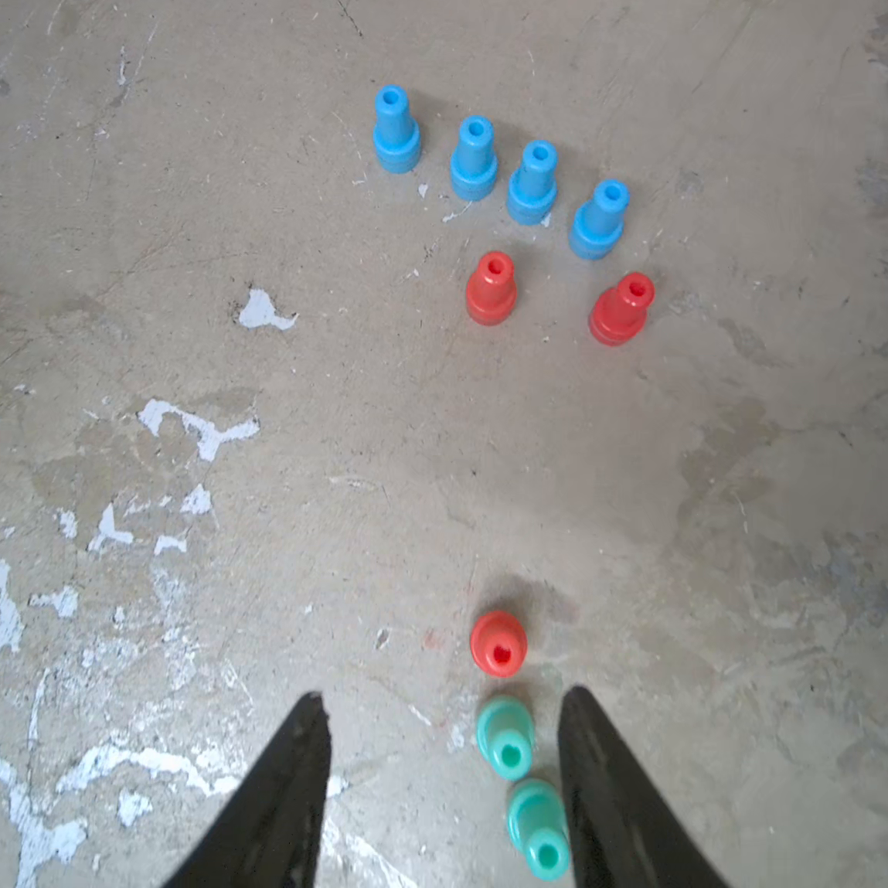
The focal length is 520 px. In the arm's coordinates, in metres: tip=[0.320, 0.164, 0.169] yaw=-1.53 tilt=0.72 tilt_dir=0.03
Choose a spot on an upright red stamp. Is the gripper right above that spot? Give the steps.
Upright red stamp: pixel (497, 642)
Going straight down, the gripper lands at: (441, 627)
Error right in the image ≈ 0.023 m
Error up in the image ≈ -0.002 m
Image right, in the arm's axes = (cos(yaw), sin(yaw)) = (cos(-1.53), sin(-1.53)) = (0.041, -0.999)
Image up, in the arm's axes = (-sin(yaw), cos(yaw)) = (0.999, 0.041)
Move = error right * image right + error up * image up = 0.023 * (0.041, -0.999) + (-0.002) * (0.999, 0.041) = (-0.001, -0.023) m
New position = tip + move = (0.320, 0.164) + (-0.001, -0.023) = (0.319, 0.141) m
Distance to move = sqrt((-0.001)^2 + (-0.023)^2) = 0.023 m
Lined up (within 0.02 m)? 0.023 >= 0.02, so no
